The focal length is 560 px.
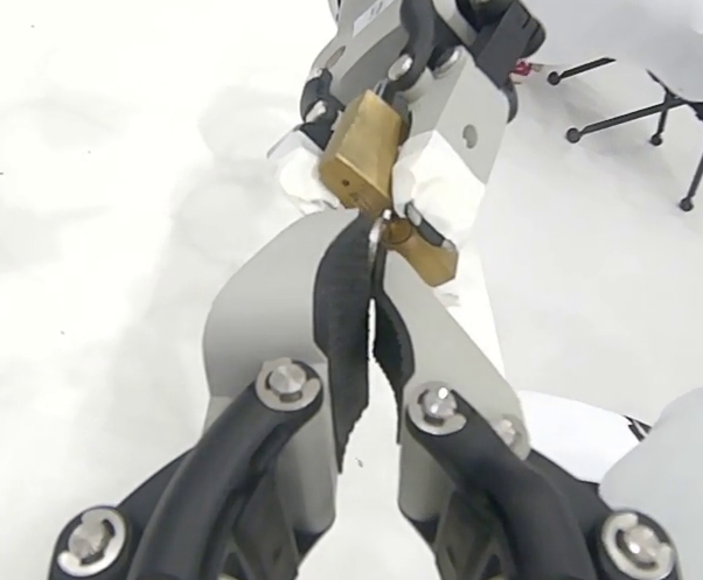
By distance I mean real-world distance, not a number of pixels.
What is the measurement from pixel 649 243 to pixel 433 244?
228.2cm

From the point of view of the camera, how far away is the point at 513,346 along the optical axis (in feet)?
4.597

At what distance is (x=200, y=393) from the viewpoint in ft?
0.924

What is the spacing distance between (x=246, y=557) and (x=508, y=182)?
1892mm

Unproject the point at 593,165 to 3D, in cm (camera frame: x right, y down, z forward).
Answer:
(101.3, -52.1, 225.8)

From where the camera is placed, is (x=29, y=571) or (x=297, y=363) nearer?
(x=297, y=363)

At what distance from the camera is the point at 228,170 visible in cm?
37.8

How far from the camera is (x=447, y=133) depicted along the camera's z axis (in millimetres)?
129

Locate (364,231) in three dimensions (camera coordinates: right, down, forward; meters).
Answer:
(0.003, -0.013, 0.120)

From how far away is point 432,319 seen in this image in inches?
4.30

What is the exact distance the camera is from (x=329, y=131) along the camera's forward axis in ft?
0.489

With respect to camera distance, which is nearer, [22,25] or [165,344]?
[165,344]

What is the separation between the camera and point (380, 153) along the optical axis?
133mm

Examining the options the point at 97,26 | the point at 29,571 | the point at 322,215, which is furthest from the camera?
the point at 97,26

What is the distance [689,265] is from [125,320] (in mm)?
2386

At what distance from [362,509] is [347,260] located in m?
0.209

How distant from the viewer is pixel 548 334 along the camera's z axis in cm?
148.7
